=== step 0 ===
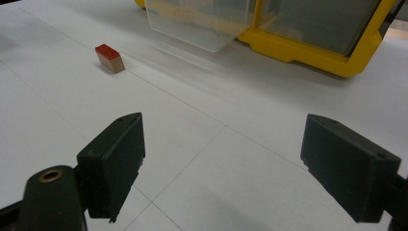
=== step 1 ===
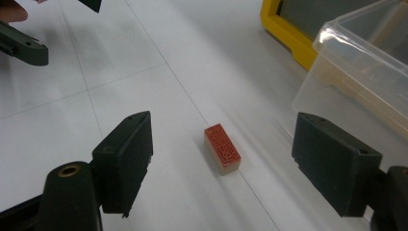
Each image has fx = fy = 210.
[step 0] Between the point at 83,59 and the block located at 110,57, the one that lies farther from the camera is the point at 83,59.
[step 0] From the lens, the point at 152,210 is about 5.8 inches away.
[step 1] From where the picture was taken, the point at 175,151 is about 7.3 inches away.
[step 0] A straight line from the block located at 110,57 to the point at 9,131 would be 4.8 inches long.
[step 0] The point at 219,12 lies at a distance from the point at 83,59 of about 7.8 inches.
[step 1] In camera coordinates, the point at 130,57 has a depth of 10.1 inches.
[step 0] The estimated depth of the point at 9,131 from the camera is 7.8 inches.
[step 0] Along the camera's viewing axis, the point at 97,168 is 2.5 inches out.
